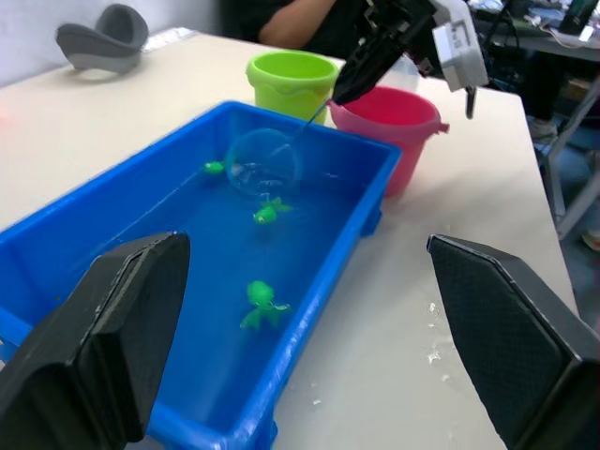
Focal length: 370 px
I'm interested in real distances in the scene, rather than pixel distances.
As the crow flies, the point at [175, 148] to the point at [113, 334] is 31.2 cm.
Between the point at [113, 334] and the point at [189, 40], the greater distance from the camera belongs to the point at [189, 40].
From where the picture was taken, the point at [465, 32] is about 26.8 cm away.
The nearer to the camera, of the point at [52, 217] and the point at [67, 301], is the point at [67, 301].
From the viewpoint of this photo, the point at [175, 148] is 34.4 cm away.
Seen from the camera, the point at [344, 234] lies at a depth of 24.8 cm.
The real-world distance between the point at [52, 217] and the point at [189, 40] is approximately 73.5 cm.
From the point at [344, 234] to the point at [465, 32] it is 17.7 cm.
